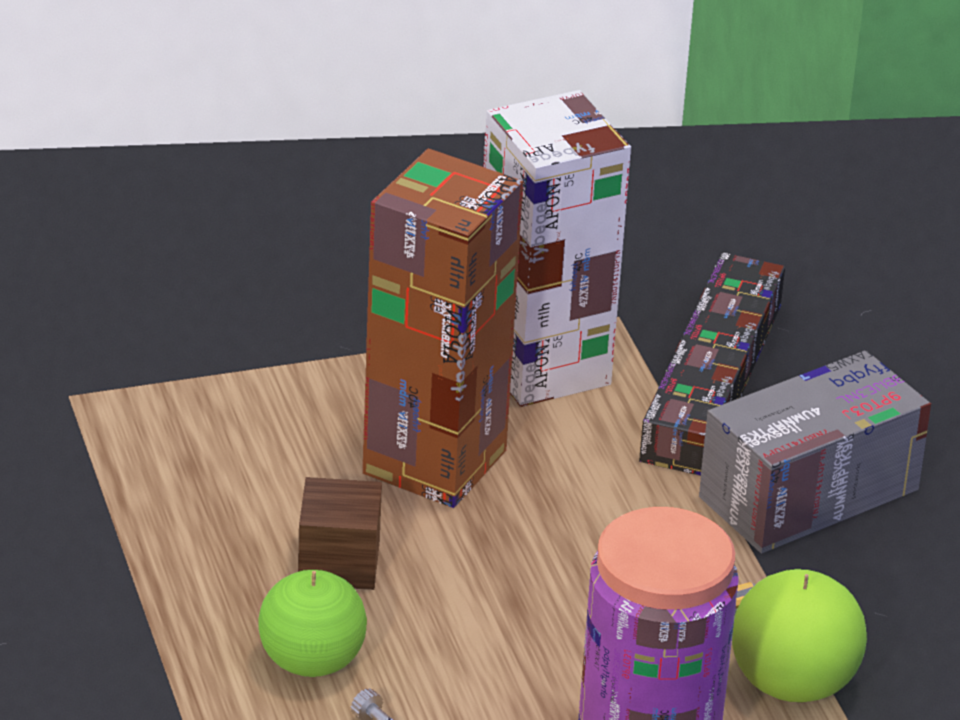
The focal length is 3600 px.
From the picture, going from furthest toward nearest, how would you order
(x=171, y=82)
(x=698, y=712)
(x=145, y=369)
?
(x=171, y=82)
(x=145, y=369)
(x=698, y=712)

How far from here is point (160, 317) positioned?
98.70 inches

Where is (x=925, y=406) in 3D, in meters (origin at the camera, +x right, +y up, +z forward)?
(0.290, -0.030, 2.343)

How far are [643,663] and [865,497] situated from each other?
1.069ft

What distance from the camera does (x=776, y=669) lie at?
2.171m

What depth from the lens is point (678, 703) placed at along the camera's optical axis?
2.105m

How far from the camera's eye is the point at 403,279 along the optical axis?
7.435ft

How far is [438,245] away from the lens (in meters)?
2.237

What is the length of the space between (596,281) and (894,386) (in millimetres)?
211

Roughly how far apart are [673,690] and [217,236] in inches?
25.30

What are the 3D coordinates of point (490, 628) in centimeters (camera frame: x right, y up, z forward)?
(0.7, -16.8, 225.5)

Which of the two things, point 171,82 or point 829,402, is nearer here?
point 829,402

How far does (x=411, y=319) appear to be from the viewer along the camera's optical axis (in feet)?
7.482

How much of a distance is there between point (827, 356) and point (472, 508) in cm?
30.8

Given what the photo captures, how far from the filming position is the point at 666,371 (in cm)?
242.2

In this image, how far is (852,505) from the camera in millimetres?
2354
